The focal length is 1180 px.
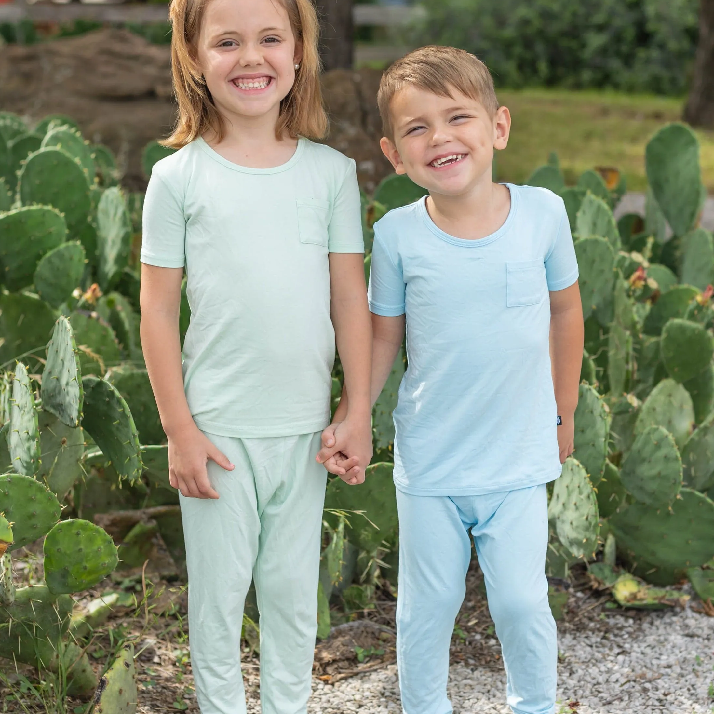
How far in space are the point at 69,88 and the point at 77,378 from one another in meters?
5.13

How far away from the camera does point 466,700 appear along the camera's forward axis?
2.45 m

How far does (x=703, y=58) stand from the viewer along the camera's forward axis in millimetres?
11157

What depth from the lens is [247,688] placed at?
2.48 metres

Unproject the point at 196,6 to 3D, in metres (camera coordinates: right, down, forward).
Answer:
(-0.27, -0.58, 1.97)

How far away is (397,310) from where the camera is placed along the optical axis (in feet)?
6.86

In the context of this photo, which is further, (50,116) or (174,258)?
(50,116)

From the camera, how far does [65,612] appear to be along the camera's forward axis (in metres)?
2.25

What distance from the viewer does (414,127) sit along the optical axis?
78.8 inches

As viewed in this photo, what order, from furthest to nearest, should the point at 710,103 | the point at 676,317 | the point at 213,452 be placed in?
1. the point at 710,103
2. the point at 676,317
3. the point at 213,452

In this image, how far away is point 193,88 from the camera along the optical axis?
2013 mm

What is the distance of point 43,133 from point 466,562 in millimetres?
2870

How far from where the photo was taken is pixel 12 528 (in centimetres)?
218

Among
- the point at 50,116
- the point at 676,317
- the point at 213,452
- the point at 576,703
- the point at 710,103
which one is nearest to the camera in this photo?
the point at 213,452

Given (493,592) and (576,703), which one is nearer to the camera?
(493,592)

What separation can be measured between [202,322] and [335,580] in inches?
29.4

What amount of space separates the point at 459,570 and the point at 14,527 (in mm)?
817

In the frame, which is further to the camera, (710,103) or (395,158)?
(710,103)

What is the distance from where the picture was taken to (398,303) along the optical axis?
208 cm

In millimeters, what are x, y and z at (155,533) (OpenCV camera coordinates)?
(-492, 431, 2878)

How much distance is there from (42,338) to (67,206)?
23.4 inches

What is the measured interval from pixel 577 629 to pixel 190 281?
1340 millimetres

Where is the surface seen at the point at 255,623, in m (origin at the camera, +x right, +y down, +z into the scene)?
(-0.22, 0.58, 2.56)
